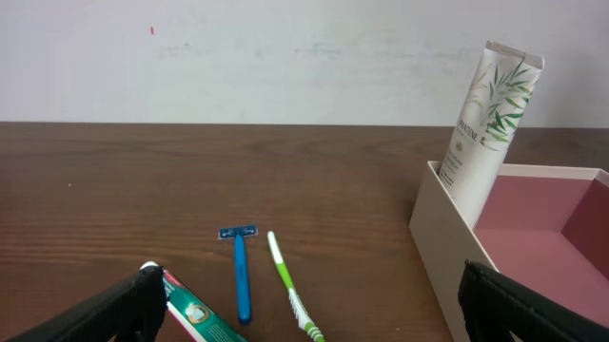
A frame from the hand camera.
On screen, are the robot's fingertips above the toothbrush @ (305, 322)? Yes.
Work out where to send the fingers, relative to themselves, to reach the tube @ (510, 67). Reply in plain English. It's 15.2 centimetres right, 4.1 centimetres up and 16.8 centimetres forward.
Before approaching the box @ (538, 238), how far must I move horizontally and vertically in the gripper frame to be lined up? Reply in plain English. The alignment correction needed for the box @ (538, 238) in the end effector's frame is 27.4 centimetres right and 15.9 centimetres down.
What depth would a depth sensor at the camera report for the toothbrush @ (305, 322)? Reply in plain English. 25.1 centimetres from the camera.
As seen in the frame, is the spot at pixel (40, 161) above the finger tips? Yes.
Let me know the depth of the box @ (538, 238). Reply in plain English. Around 36.2 centimetres.
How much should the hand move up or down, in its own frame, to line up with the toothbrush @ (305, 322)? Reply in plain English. The gripper's vertical error to the toothbrush @ (305, 322), expressed in its own frame, is 14.9 centimetres down.
